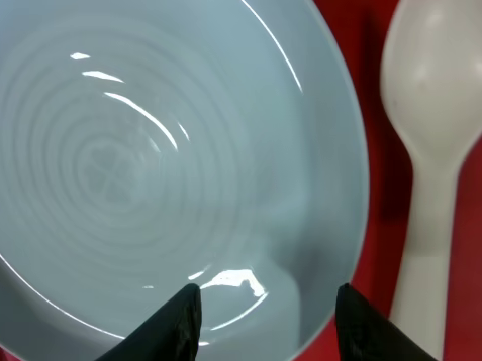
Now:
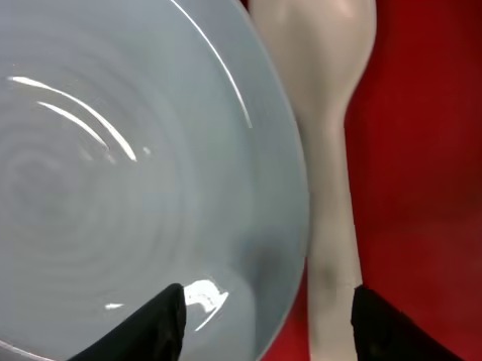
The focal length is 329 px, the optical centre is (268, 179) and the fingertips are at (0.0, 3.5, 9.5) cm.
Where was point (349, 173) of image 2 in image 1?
[454, 220]
